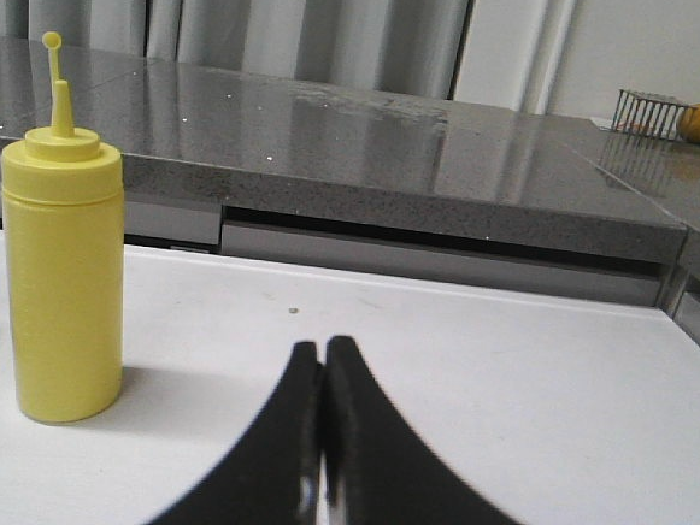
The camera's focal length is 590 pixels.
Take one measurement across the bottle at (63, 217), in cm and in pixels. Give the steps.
Real size ~ 23.6 cm
Edge pixels: (55, 32), (72, 421)
Size in the image = sqrt((72 - 55)**2 + (421 - 32)**2) = 389 px
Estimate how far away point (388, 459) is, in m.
0.073
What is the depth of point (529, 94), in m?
1.134
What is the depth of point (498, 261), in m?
0.611
